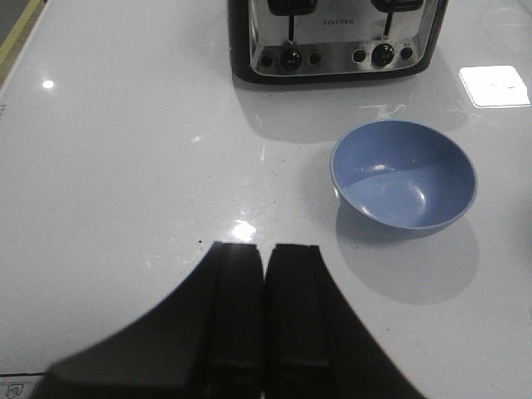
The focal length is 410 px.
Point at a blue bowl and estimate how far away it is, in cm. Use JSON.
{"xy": [405, 178], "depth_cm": 44.3}
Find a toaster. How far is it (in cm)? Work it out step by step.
Position in the image: (283, 41)
Edge pixels: (229, 41), (435, 41)
Size in the image = 435 − 229 = 206 px
True size ≈ 25.4 cm
Depth = focal length × true size ÷ size in the image = 410 × 25.4 ÷ 206 = 50.6 cm
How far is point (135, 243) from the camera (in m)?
0.409
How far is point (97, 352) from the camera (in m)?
0.067
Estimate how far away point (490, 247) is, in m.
0.398
